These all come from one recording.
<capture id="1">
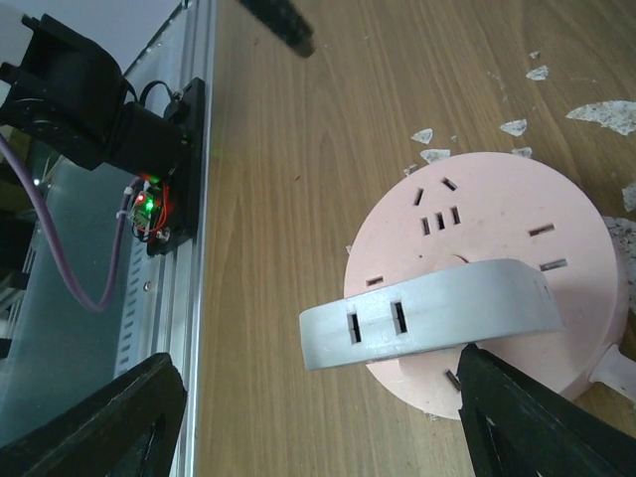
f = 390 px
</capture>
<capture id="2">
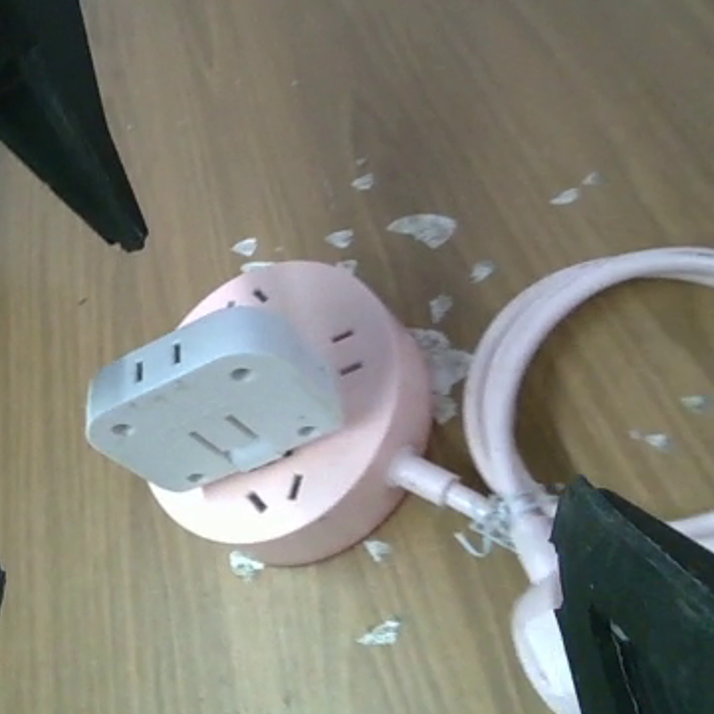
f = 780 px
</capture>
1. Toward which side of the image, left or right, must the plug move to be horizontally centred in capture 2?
Right.
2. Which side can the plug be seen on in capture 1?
Right.
